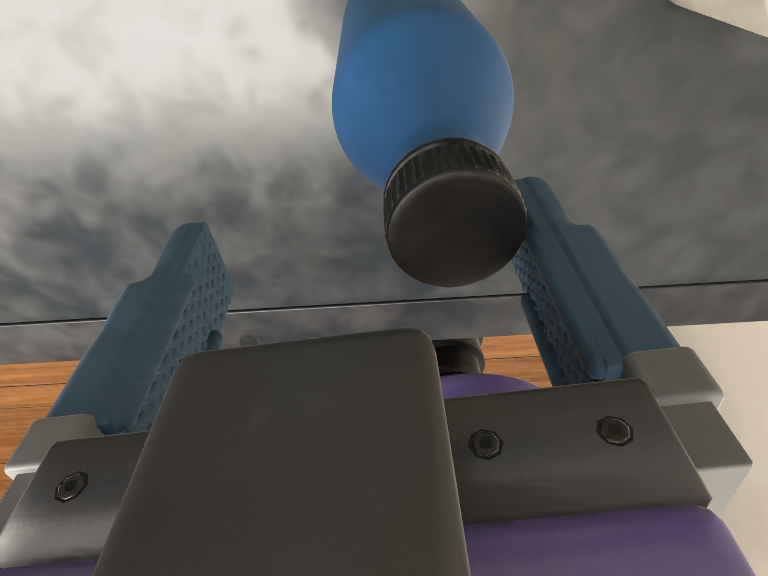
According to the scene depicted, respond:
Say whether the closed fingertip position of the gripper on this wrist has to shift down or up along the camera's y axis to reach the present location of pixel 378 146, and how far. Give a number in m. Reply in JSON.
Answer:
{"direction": "up", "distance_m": 0.026}

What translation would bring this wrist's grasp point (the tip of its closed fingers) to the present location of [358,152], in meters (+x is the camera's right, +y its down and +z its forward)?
(-0.002, -0.029, 0.004)

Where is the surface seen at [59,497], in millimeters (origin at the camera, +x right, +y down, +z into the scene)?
(-47, 30, 70)

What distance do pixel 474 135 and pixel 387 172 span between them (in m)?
0.027

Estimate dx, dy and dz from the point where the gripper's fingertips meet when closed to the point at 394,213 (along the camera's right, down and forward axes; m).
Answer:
(0.009, -0.001, -0.047)

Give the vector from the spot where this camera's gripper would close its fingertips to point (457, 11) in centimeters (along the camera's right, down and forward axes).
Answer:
(3.2, -7.6, 0.4)

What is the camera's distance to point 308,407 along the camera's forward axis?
0.162 feet

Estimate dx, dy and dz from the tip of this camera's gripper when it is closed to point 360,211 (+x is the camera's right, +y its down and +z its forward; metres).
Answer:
(-0.011, -0.041, 0.204)

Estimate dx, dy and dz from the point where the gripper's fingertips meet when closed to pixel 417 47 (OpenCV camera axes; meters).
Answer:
(0.017, -0.057, -0.010)

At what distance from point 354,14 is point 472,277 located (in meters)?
0.145

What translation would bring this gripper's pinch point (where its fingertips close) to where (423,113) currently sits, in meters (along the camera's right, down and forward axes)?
(0.018, -0.032, -0.023)

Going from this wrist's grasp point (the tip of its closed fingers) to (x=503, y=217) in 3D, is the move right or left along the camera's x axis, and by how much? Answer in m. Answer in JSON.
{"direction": "right", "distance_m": 0.035}

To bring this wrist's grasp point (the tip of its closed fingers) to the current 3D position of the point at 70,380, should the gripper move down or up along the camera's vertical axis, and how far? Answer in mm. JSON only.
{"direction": "down", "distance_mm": 36}

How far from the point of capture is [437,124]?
13.1cm

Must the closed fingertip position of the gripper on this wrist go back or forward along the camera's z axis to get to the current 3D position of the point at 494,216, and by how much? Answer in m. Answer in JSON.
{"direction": "back", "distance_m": 0.045}

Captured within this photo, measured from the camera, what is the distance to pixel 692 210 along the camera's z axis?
0.371 meters

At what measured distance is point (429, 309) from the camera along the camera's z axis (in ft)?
1.387

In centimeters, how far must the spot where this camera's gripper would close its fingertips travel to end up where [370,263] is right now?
23.5

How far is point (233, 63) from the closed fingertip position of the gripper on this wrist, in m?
0.200
